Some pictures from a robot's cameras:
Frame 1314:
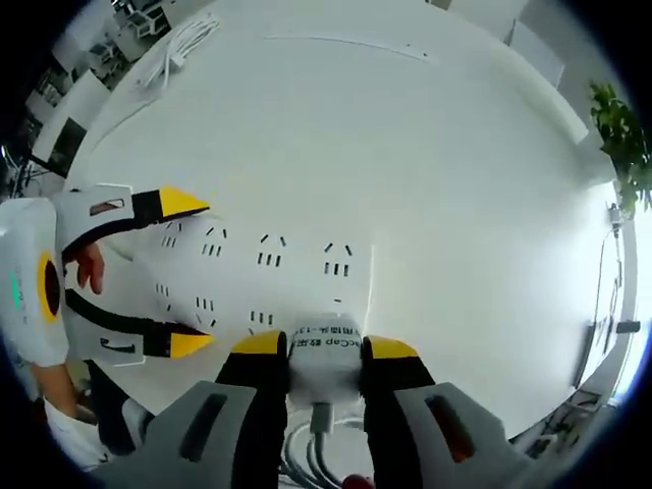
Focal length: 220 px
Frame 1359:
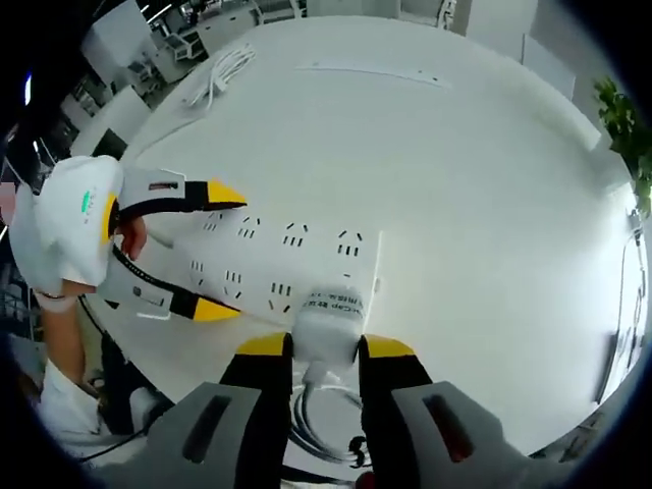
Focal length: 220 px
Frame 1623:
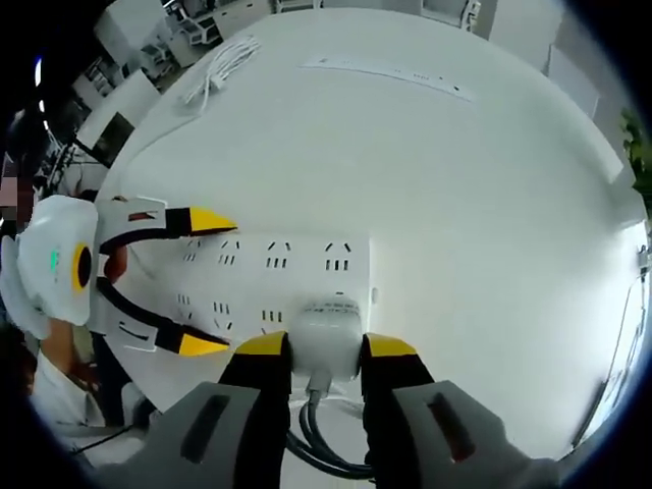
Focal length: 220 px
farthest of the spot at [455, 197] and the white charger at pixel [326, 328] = the spot at [455, 197]
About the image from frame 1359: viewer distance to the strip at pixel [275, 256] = 17.3 cm
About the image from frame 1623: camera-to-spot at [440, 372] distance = 14.6 cm
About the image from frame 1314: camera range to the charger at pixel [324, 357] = 8.7 cm
